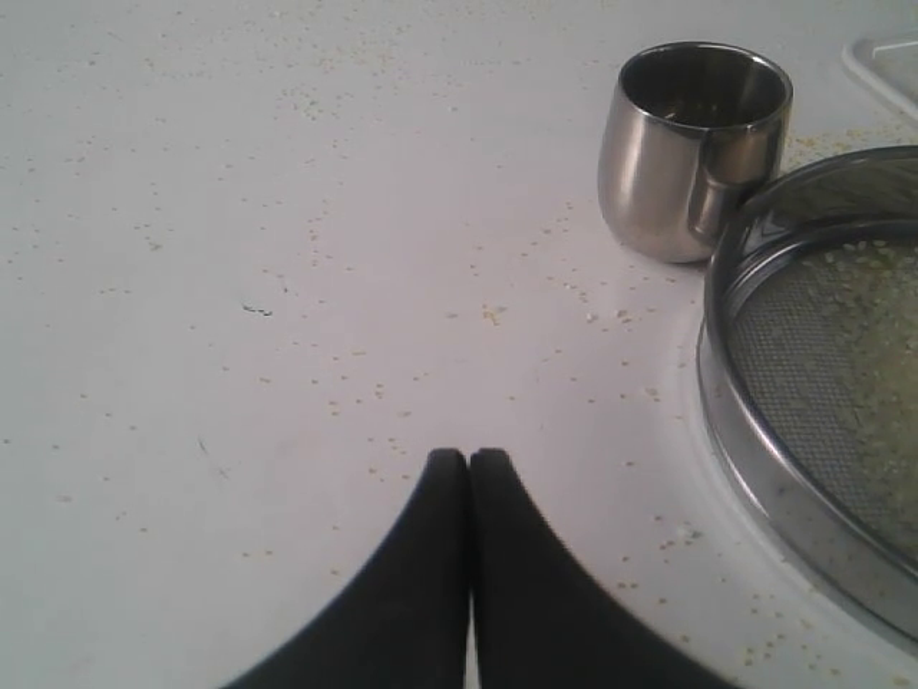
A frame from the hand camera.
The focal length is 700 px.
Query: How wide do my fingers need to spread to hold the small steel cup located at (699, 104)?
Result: About 7.0 cm
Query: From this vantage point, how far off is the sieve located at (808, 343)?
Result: About 29.1 cm
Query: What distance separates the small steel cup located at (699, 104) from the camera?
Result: About 32.1 cm
